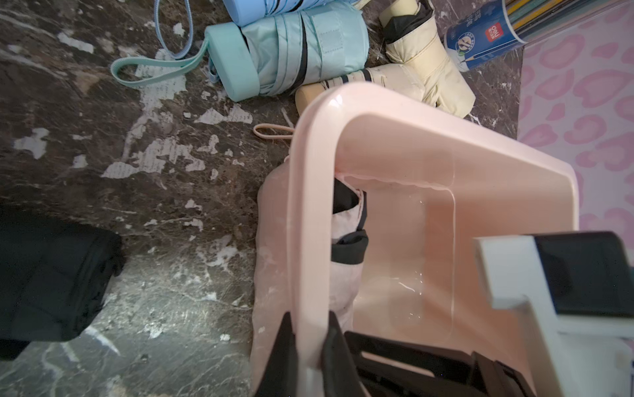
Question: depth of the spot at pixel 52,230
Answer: 5.1 inches

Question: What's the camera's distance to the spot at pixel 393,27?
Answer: 9.8 inches

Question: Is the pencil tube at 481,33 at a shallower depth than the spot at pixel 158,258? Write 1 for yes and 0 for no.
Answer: 0

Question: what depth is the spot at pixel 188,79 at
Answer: 7.3 inches

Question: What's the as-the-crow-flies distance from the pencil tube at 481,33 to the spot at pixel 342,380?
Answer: 15.3 inches

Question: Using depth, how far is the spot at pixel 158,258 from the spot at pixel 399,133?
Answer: 7.5 inches

